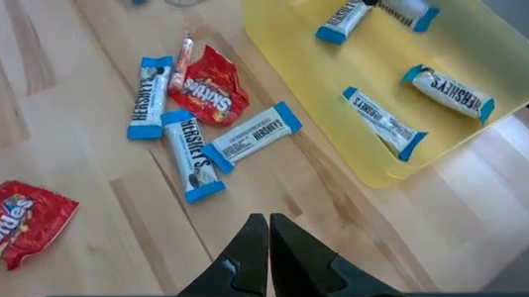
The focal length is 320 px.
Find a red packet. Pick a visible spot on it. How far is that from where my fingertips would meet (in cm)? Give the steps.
Where the fingertips would meet: at (274, 231), depth ~ 10.9 cm
Red packet: at (211, 95), depth ~ 31.4 cm
Ahead = object depth - fingertip depth = 31.4 - 10.9 = 20.5 cm
Right of the fingertips ~ -4.1 cm
Down from the fingertips ~ -9.7 cm
Distance = sqrt(ahead**2 + right**2 + down**2) = sqrt(20.5**2 + (-4.1)**2 + (-9.7)**2) = 23.0 cm
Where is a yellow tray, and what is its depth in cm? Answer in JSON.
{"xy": [471, 46], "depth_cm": 33.1}
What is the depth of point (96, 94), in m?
0.321
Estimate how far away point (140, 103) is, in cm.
30.7
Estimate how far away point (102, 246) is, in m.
0.260
